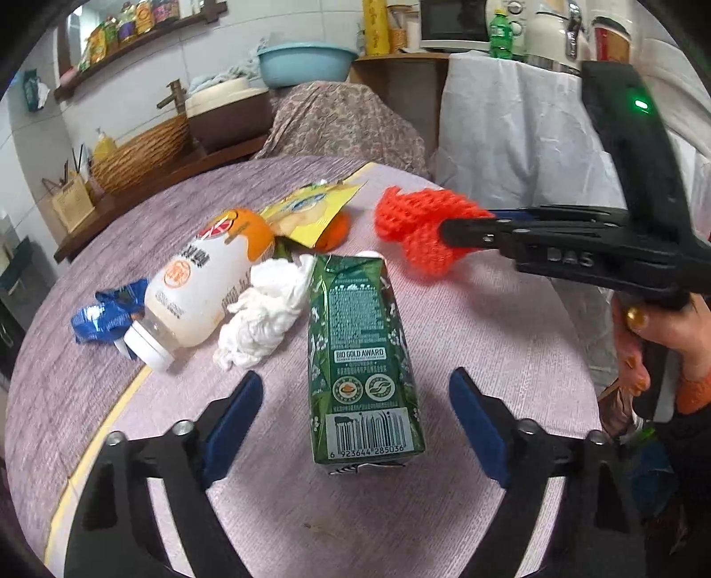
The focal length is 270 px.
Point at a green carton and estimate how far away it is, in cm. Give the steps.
Pixel: (361, 356)
Endpoints: (308, 364), (408, 354)
Span in pixels = √((408 − 308)² + (364 − 354)²) = 100 px
Physical span ≈ 4.5 cm
Depth = focal length × physical span / span in pixels = 270 × 4.5 / 100 = 12.2 cm
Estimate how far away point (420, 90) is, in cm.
85.6
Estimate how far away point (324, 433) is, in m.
0.094
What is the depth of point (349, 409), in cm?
9.9
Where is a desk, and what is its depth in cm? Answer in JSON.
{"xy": [466, 320], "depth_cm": 18.3}
